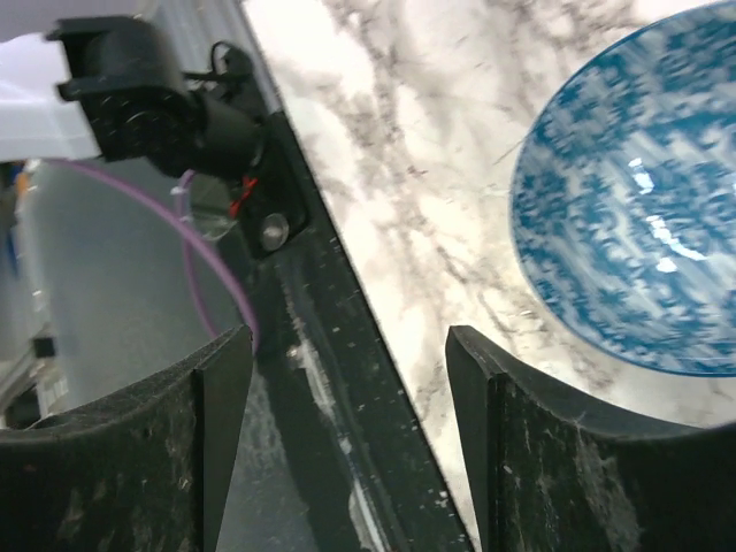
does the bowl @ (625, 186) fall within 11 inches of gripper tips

yes

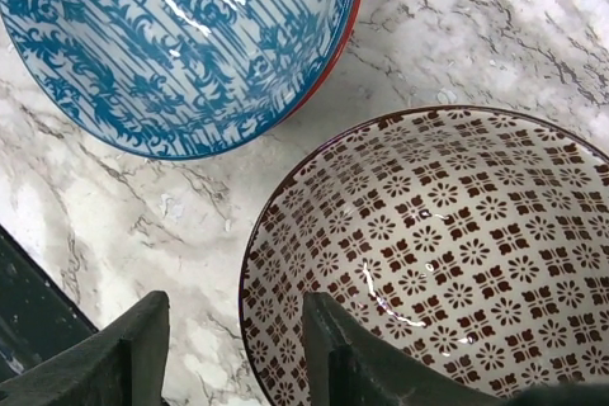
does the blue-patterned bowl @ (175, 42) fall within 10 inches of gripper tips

yes

